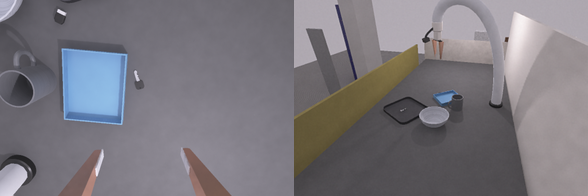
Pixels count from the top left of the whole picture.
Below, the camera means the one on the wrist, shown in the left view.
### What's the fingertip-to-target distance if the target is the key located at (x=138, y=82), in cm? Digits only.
27.5

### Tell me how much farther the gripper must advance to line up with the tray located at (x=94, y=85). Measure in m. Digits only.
0.278

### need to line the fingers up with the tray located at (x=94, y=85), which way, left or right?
left

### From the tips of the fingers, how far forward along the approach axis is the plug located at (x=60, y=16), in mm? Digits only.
270

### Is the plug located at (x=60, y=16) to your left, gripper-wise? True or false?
true

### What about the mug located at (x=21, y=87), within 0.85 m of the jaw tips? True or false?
true

